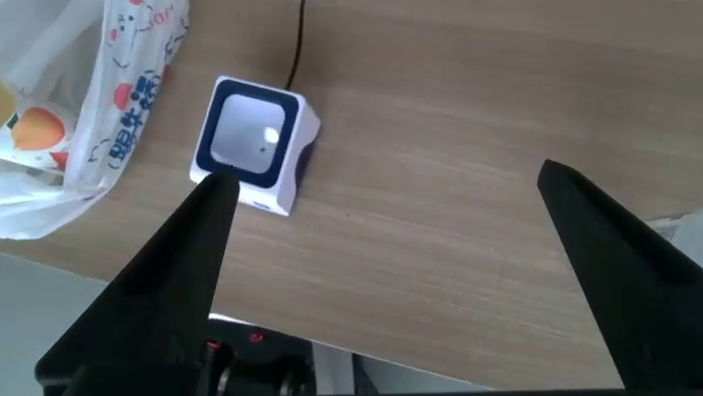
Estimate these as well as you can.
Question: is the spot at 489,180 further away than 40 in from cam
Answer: No

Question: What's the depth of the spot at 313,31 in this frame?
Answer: 17.7 in

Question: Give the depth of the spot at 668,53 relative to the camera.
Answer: 15.6 in

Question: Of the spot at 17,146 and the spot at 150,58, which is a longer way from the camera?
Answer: The spot at 150,58

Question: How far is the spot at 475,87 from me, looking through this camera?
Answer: 16.3 in

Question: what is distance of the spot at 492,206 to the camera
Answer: 15.2 in

